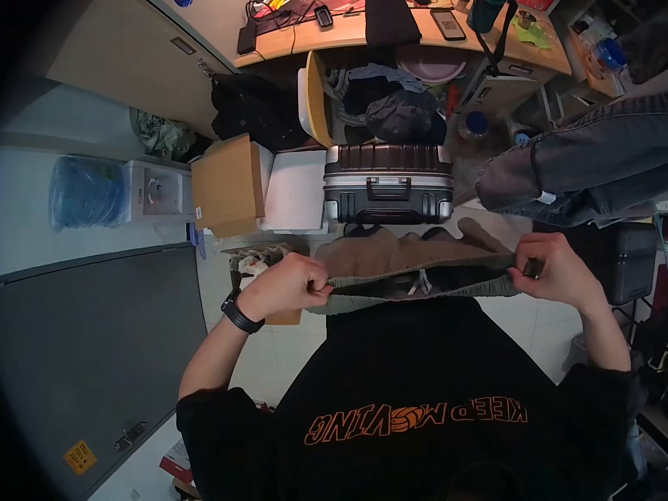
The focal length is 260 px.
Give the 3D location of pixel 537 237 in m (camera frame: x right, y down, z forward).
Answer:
(0.249, -0.016, 0.244)

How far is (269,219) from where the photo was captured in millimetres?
1189

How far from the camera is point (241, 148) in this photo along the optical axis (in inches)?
38.38

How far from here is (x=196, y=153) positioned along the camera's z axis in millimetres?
1472

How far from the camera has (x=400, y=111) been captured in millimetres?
758

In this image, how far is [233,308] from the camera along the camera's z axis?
1.098 ft

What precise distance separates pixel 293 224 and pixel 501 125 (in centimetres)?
123.6

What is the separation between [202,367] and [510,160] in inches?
28.48

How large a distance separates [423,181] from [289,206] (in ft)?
2.191

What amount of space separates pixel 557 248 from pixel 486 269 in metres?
0.182

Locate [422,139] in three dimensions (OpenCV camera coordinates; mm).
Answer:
(306, -400, 817)

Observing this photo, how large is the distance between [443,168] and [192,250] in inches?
67.24

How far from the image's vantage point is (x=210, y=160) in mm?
1009

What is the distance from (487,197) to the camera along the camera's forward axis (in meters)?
0.600

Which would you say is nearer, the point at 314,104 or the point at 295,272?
the point at 295,272

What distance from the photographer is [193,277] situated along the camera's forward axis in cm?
172.1

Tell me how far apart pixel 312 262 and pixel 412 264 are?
0.183 m

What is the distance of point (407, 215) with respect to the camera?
0.760m

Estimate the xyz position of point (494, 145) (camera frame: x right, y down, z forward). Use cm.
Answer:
(86.9, -59.2, 113.0)
